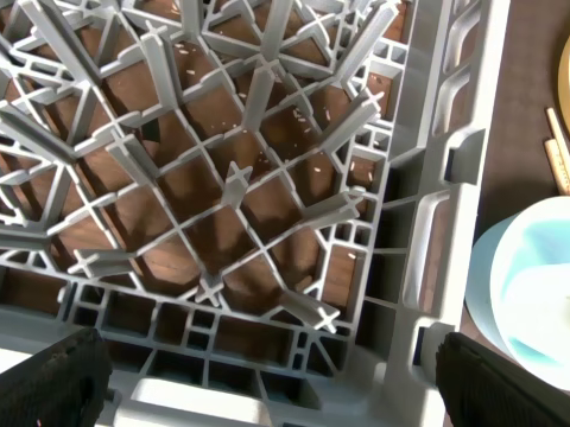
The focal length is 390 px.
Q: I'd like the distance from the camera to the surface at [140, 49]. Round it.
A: Around 10 inches.
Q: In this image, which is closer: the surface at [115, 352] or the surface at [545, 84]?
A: The surface at [115, 352].
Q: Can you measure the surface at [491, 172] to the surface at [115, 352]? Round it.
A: Around 12 inches.
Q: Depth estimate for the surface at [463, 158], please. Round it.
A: Around 8 inches.
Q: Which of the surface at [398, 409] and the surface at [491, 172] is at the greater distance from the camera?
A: The surface at [491, 172].
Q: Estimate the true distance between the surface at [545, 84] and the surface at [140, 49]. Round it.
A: Around 12 inches.
